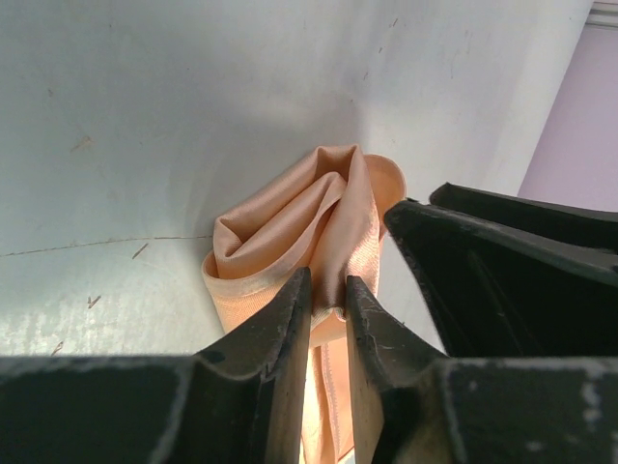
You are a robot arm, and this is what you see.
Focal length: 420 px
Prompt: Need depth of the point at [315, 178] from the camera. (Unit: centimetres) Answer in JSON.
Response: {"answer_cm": 17.8}

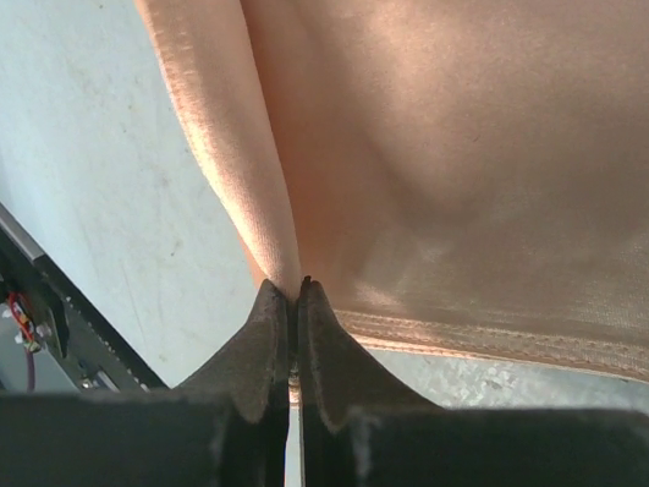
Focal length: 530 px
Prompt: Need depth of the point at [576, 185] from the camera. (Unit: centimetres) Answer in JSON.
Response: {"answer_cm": 10.5}

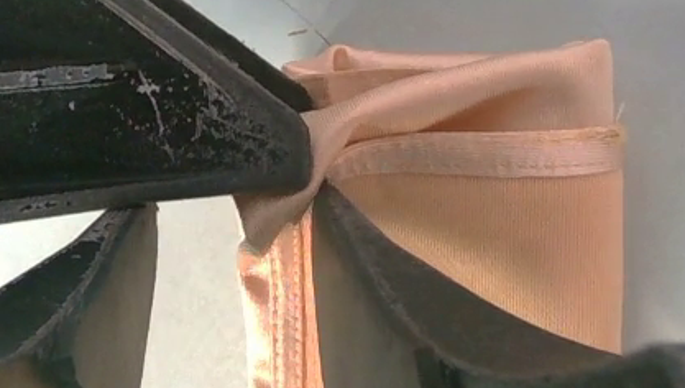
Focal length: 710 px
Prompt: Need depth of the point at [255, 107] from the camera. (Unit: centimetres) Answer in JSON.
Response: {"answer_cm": 12.2}

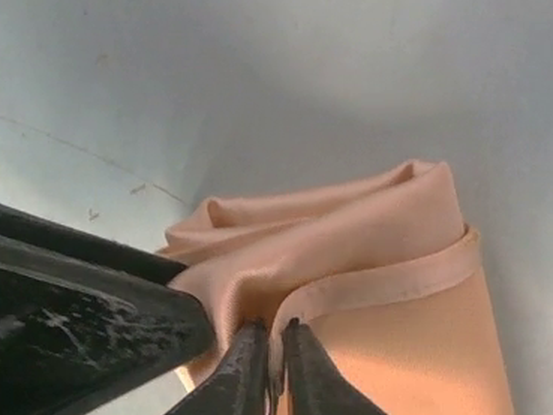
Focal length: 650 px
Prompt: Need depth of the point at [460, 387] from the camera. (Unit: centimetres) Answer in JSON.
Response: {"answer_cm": 15.3}

